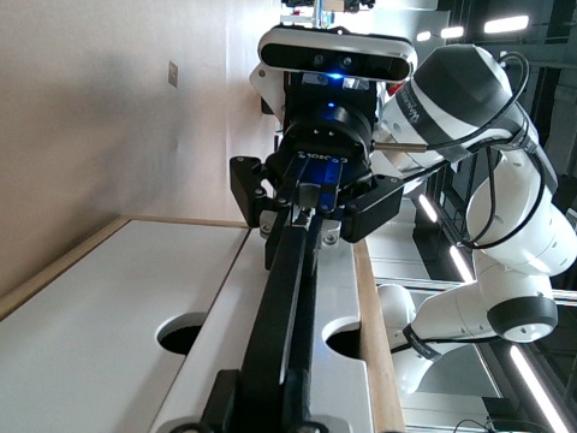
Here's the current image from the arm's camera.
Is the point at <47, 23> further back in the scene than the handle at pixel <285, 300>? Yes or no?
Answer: yes
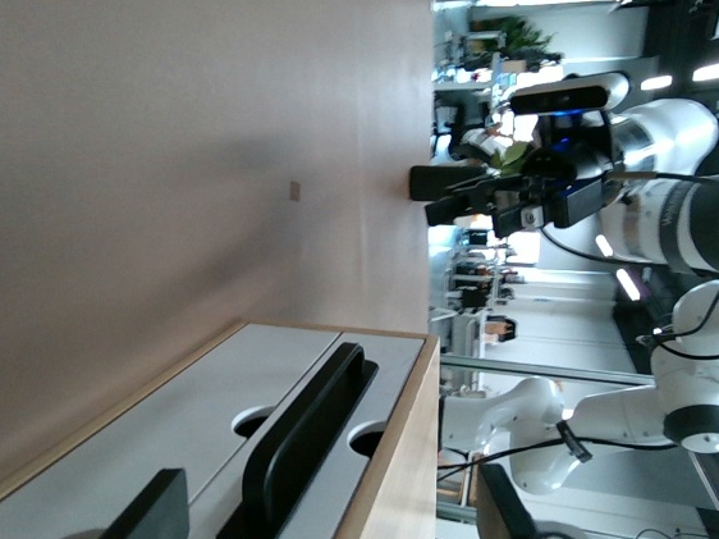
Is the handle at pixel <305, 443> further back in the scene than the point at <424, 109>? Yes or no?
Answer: no
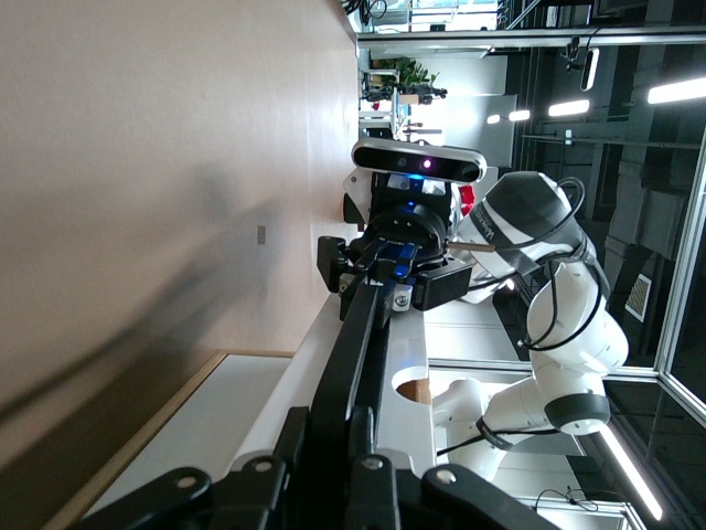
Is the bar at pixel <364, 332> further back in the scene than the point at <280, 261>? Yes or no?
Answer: no
